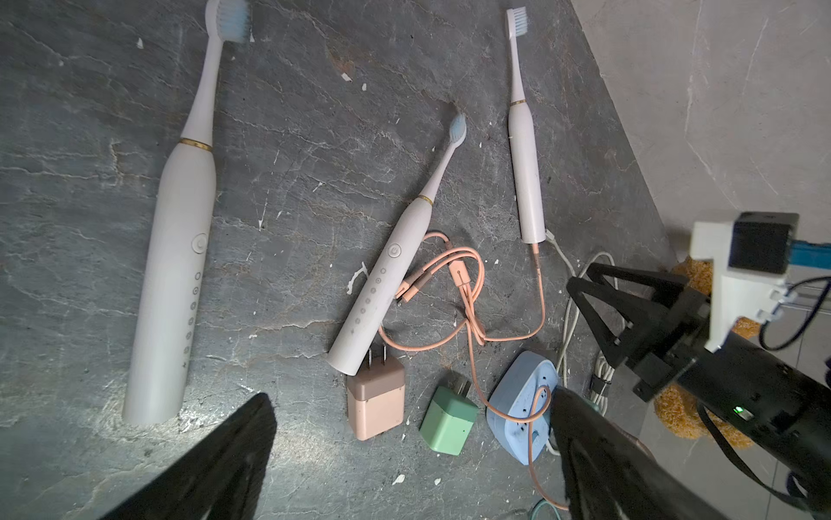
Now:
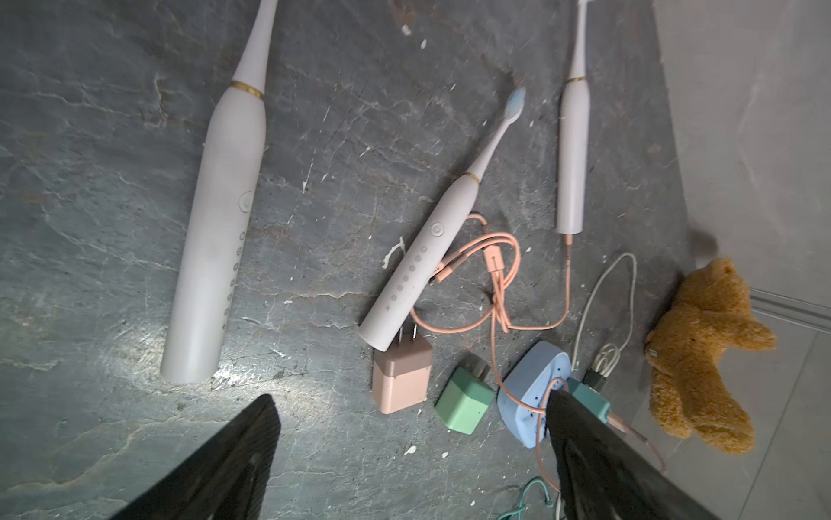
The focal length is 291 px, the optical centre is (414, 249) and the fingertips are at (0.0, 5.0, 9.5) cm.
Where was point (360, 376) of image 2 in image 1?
[335, 405]
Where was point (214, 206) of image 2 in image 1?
[168, 250]
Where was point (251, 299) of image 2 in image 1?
[215, 337]
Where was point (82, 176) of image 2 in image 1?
[43, 236]
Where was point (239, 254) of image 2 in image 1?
[196, 293]
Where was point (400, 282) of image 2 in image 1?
[363, 305]
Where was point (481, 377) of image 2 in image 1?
[463, 394]
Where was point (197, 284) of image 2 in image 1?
[154, 325]
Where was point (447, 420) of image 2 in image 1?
[431, 442]
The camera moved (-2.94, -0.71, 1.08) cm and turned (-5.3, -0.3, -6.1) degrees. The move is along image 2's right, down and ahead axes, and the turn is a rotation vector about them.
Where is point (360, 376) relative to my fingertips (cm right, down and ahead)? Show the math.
Match in image 1: (335, 405)
Lens distortion: small
Without the rotation = (335, 405) rotated by (5.3, 0.3, 6.1) degrees = (326, 363)
Parallax in x = 326 - 360 = -34 px
Pixels from centre = 326 - 414 = -88 px
Depth = (focal length * move right - pixels from centre * move ahead) / parallax = (291 * (-2.94) - (-88) * 1.08) / (-34) = (-855.54 - (-95.04)) / (-34) = -760.5 / (-34) = 22.4 cm
Right of the camera ≈ -4.2 cm
Down from the camera ≈ 9.2 cm
From the fingertips = (right, down, depth) - fingertips = (-4.2, 9.2, 22.4) - (0.0, 5.0, 9.5) = (-4.2, 4.2, 12.9) cm
Would the fingertips close on that exact spot? no
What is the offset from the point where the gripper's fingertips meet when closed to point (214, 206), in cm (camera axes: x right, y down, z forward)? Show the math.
Match in image 1: (168, 250)
Lens distortion: small
Without the rotation = (168, 250) rotated by (5.3, 0.3, 6.1) degrees = (171, 197)
Parallax in x = 171 - 214 = -43 px
Pixels from centre = 171 - 414 = -243 px
Depth = (focal length * move right - pixels from centre * move ahead) / parallax = (291 * (-2.94) - (-243) * 1.08) / (-43) = (-855.54 - (-262.44)) / (-43) = -593.1 / (-43) = 13.8 cm
Right of the camera = (x - centre x) * depth / focal length = (214 - 414) * 13.8 / 291 = -9.5 cm
Down from the camera = (y - centre y) * depth / focal length = (206 - 249) * 13.8 / 291 = -2.0 cm
From the fingertips = (right, down, depth) - fingertips = (-9.5, -2.0, 13.8) - (0.0, 5.0, 9.5) = (-9.5, -7.0, 4.3) cm
Would the fingertips close on that exact spot? no
